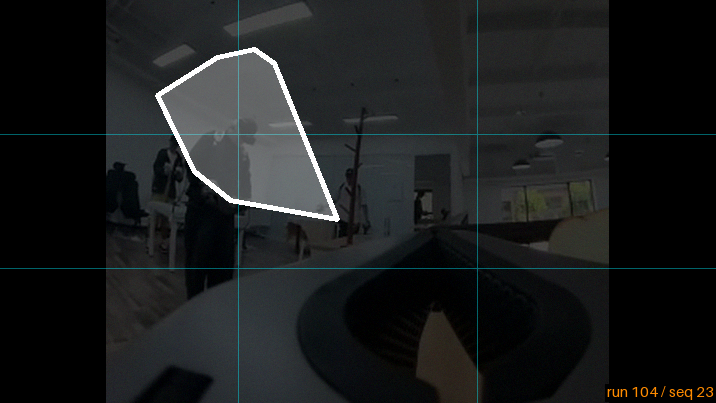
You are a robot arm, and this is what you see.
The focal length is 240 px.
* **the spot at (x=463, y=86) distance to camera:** 177 cm.
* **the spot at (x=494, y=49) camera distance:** 289 cm.
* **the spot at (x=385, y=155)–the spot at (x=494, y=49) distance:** 347 cm.
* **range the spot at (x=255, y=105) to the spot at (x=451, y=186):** 540 cm.
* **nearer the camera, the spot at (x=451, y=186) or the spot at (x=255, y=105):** The spot at (x=451, y=186).
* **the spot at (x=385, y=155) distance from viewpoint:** 569 cm.
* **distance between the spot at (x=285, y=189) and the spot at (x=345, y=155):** 183 cm.
